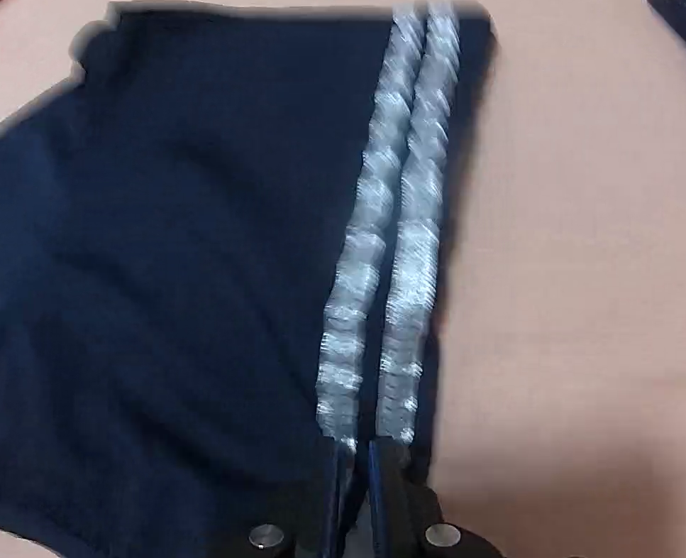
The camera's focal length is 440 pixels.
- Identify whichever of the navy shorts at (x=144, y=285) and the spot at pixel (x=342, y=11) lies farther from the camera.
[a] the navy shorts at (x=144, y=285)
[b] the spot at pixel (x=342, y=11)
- [b] the spot at pixel (x=342, y=11)
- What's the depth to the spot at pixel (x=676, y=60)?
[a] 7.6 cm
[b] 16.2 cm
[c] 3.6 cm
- [b] 16.2 cm
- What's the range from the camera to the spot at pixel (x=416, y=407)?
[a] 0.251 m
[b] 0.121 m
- [b] 0.121 m
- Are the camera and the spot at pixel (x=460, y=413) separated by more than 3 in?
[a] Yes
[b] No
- [a] Yes
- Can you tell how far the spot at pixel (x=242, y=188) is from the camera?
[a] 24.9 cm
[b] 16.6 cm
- [b] 16.6 cm
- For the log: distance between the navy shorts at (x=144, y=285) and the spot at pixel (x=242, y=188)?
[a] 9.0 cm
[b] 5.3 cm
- [b] 5.3 cm
